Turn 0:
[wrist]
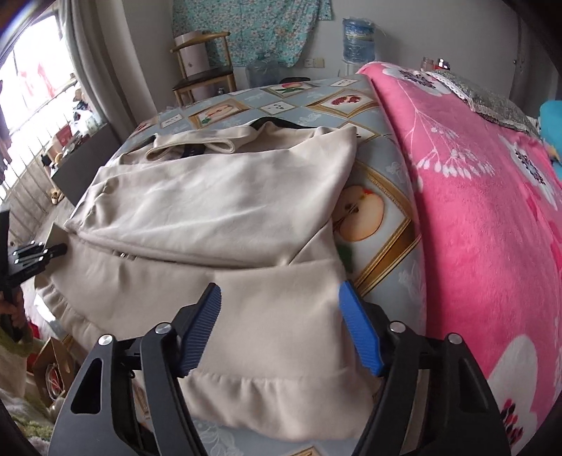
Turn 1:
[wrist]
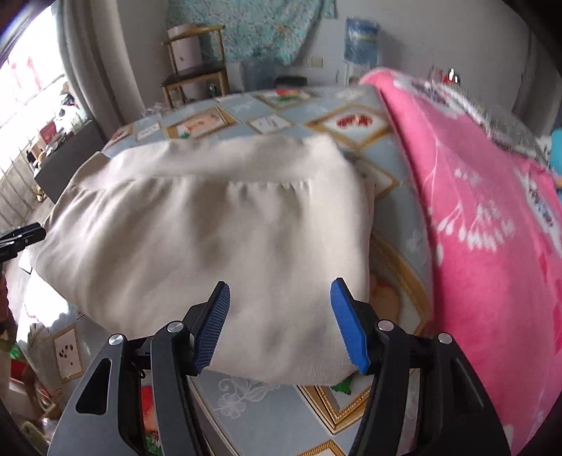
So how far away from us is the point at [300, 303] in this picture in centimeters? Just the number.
14.9

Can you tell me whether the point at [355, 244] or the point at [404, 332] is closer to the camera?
point at [404, 332]

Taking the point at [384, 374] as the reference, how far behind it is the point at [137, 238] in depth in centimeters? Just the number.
12.8

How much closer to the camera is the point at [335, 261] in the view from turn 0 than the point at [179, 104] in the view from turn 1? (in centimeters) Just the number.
115.7

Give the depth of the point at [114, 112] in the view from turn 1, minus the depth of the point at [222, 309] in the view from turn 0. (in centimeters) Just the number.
96.2

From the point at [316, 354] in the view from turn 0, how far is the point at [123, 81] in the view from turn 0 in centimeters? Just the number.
203.4

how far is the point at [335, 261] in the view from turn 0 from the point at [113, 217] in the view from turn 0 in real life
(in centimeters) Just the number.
30.6

